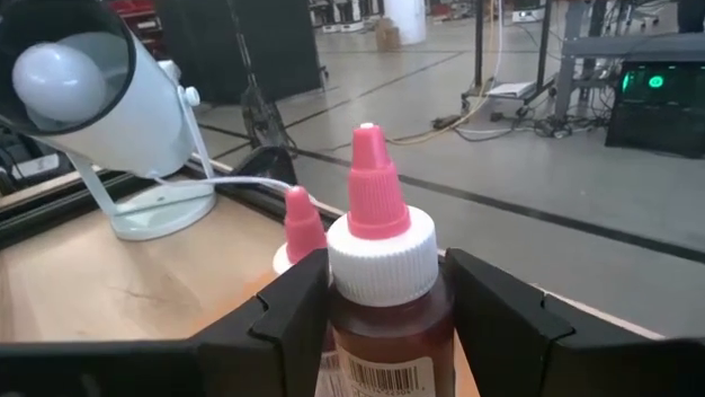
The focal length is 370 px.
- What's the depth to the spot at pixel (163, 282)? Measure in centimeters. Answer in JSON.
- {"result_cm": 28}
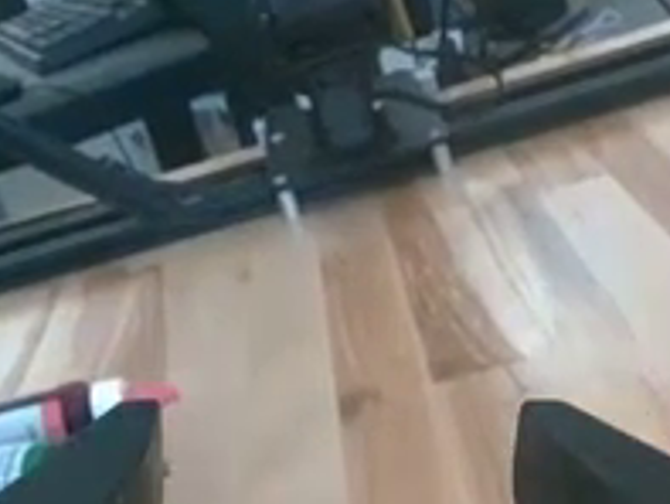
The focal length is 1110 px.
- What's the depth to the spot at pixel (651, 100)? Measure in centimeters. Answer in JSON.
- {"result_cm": 76}
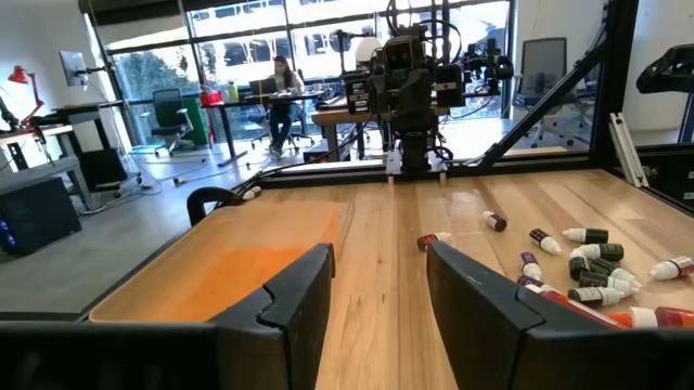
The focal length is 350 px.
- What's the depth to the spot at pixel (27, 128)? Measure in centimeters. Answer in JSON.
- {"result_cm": 289}
